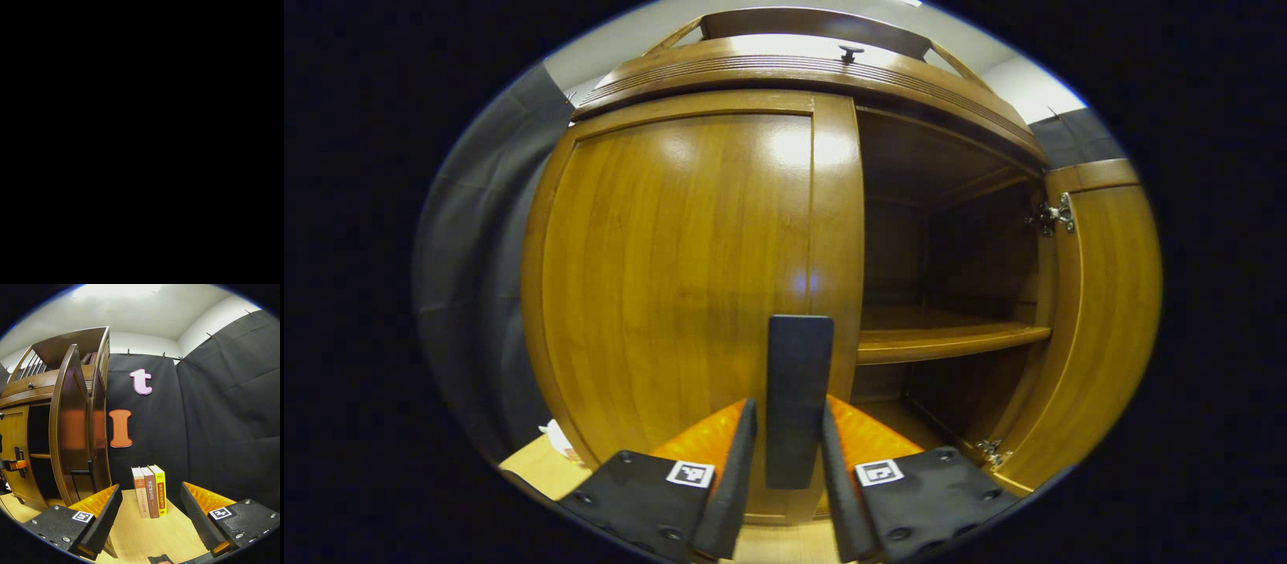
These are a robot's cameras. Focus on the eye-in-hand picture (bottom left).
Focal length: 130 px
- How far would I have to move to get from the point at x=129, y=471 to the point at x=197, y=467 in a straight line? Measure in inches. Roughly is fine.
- Approximately 22 inches
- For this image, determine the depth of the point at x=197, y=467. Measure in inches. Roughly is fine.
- Approximately 34 inches
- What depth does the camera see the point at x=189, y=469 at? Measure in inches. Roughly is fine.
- Approximately 37 inches
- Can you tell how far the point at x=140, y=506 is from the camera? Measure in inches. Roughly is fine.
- Approximately 17 inches
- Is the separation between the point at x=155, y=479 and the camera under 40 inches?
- Yes
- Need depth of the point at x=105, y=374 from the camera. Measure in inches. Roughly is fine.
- Approximately 29 inches
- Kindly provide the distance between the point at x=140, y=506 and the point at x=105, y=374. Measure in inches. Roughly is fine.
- Approximately 34 inches
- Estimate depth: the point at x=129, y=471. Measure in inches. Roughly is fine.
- Approximately 36 inches
